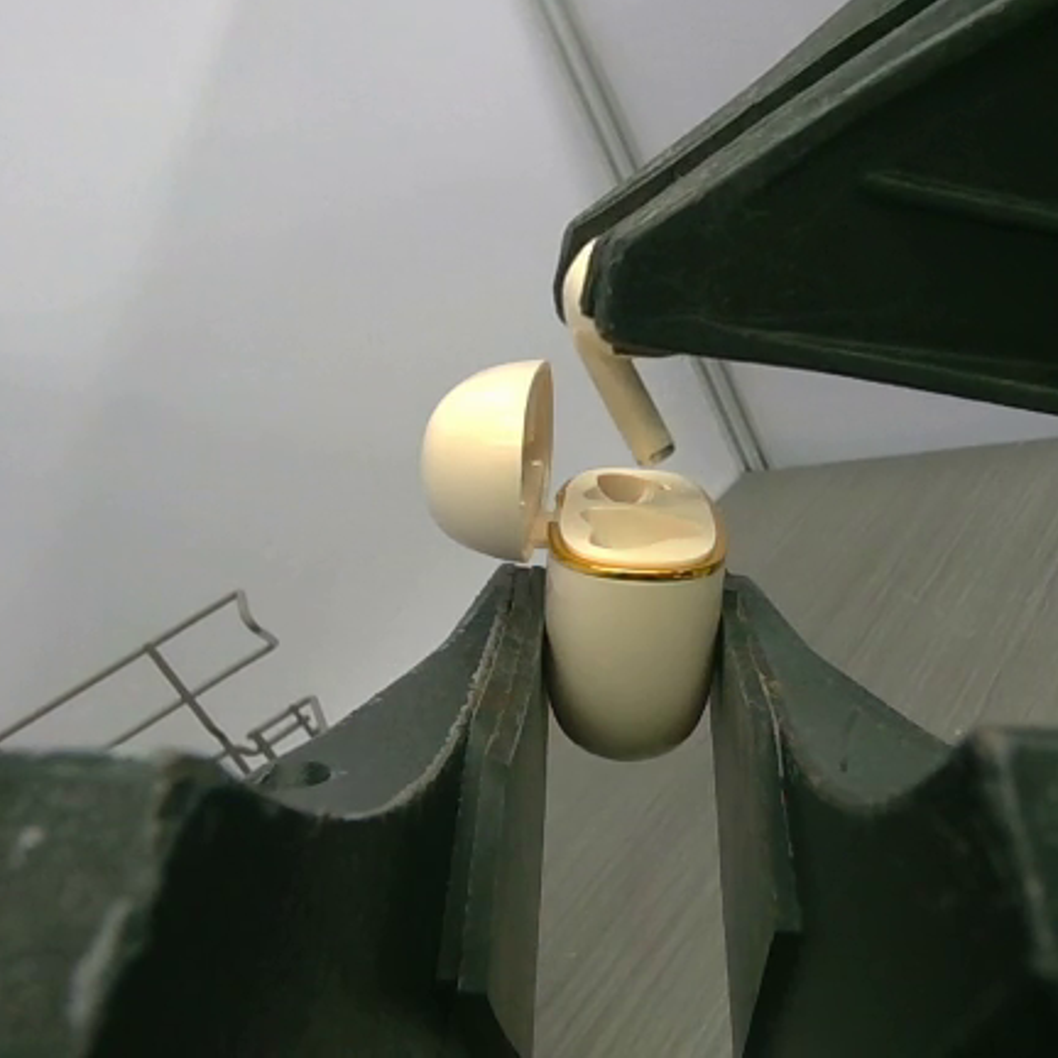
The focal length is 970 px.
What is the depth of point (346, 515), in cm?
79.1
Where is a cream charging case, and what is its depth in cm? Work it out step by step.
Pixel: (633, 537)
Opposite edges: (487, 369), (699, 716)
Apparent size = √((699 - 487)² + (716 - 369)²) = 407 px
True size ≈ 5.1 cm
Distance = focal length × true size / apparent size = 970 × 5.1 / 407 = 12.2 cm
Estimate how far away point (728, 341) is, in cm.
11.9
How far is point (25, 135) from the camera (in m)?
0.64
